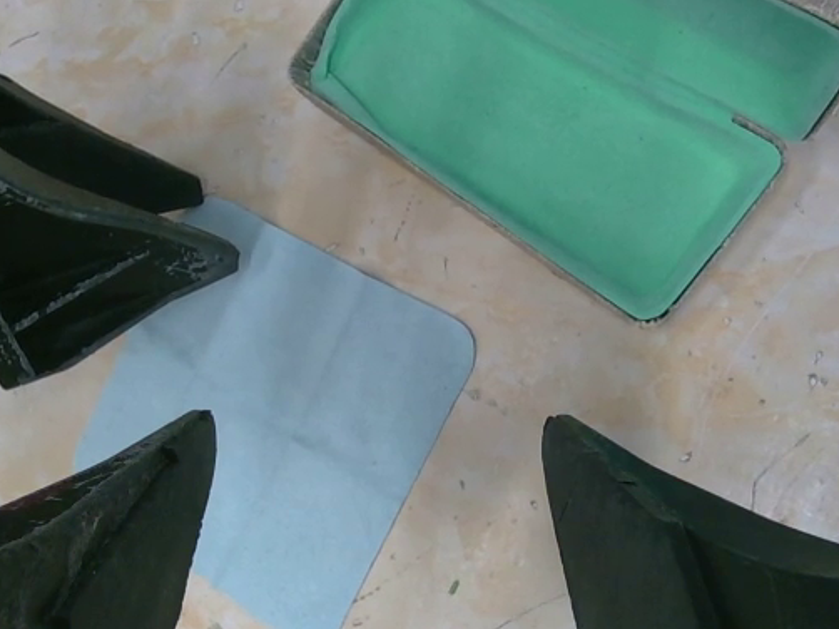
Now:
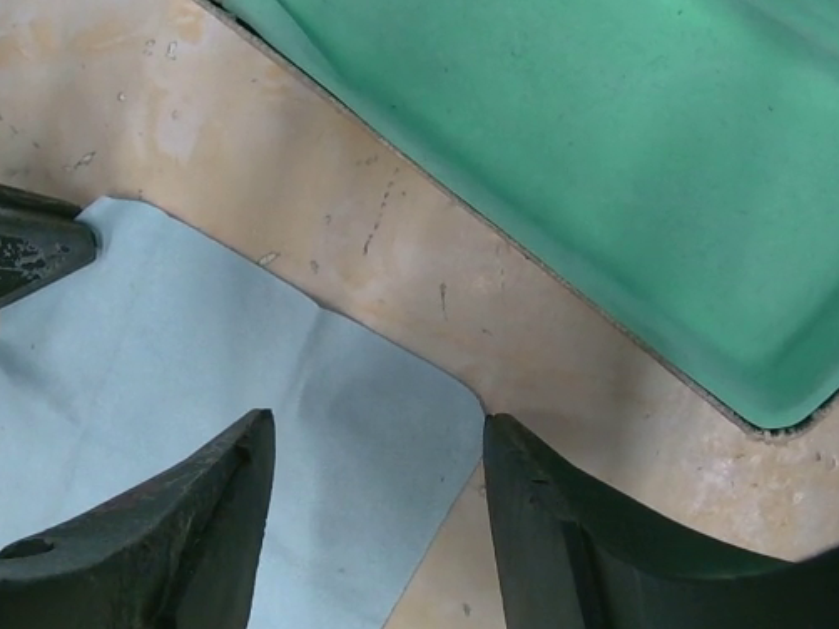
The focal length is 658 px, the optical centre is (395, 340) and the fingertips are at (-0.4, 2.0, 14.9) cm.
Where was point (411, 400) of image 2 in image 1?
[425, 335]
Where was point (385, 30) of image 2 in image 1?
[410, 104]
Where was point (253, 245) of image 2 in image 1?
[321, 239]
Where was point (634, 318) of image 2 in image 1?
[568, 268]
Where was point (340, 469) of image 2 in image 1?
[375, 387]
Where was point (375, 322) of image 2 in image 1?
[401, 284]
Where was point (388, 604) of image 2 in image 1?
[406, 486]
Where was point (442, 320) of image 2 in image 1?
[444, 280]
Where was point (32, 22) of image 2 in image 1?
[185, 109]
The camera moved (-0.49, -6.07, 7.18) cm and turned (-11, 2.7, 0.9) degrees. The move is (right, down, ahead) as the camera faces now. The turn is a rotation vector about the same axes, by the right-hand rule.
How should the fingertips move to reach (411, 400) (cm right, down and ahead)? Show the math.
Match in image 1: (425, 335)
Lens distortion: small
With the camera's turn undone = (425, 335) rotated by (11, -2.7, -0.9) degrees = (393, 207)
Shift in y = 207 - 400 = -193 px
Pixels from centre = 207 - 340 = -133 px
Depth = (focal length * move down - pixels from centre * move ahead) / shift = (658 * (-6.07) - (-133) * 7.18) / (-193) = (-3994.06 - (-954.94)) / (-193) = -3039.12 / (-193) = 15.7 cm
Right of the camera = (x - centre x) * depth / focal length = (411 - 395) * 15.7 / 658 = 0.4 cm
Down from the camera = (y - centre y) * depth / focal length = (400 - 340) * 15.7 / 658 = 1.4 cm
From the fingertips = (right, down, depth) - fingertips = (0.4, 1.4, 15.7) - (-0.4, 2.0, 14.9) = (0.8, -0.6, 0.8) cm
Between the fingers? maybe
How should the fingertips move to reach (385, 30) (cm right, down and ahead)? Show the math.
Match in image 1: (410, 104)
Lens distortion: small
With the camera's turn undone = (410, 104) rotated by (11, -2.7, -0.9) degrees = (374, -51)
Shift in y = -51 - 30 = -81 px
Pixels from centre = -51 - 340 = -391 px
Depth = (focal length * move down - pixels from centre * move ahead) / shift = (658 * (-6.07) - (-391) * 7.18) / (-81) = (-3994.06 - (-2807.38)) / (-81) = -1186.68 / (-81) = 14.7 cm
Right of the camera = (x - centre x) * depth / focal length = (385 - 395) * 14.7 / 658 = -0.2 cm
Down from the camera = (y - centre y) * depth / focal length = (30 - 340) * 14.7 / 658 = -6.9 cm
From the fingertips = (right, down, depth) - fingertips = (-0.2, -6.9, 14.7) - (-0.4, 2.0, 14.9) = (0.2, -8.9, -0.2) cm
Between the fingers? no
